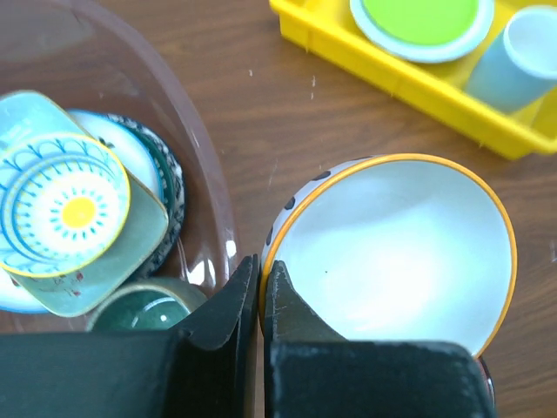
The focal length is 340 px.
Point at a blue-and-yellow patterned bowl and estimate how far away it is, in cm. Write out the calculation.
Position in the image: (64, 185)
Opposite edges: (65, 133), (65, 273)
Apparent span = 273 - 133 = 140 px
True span ≈ 11.9 cm
Distance = focal length × true span / apparent span = 340 × 11.9 / 140 = 28.9 cm
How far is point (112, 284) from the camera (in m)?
0.30
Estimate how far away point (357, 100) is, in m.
0.43
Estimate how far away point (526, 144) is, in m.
0.37
